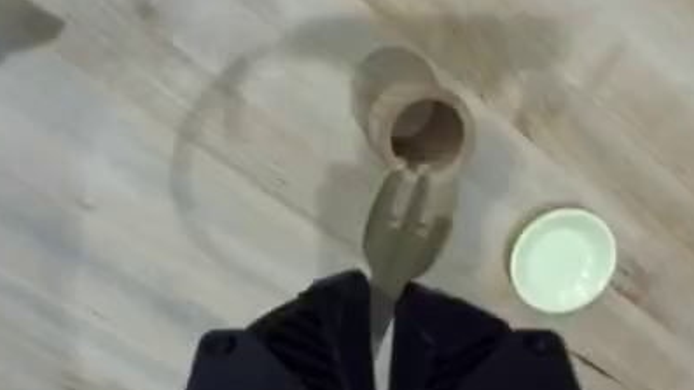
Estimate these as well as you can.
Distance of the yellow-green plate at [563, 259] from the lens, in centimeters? about 46.9 centimeters
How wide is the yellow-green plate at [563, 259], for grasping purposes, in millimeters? about 84 millimeters
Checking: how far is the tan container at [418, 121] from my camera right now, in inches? about 15.7 inches
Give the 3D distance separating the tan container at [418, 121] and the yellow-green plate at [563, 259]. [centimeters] about 15.8 centimeters
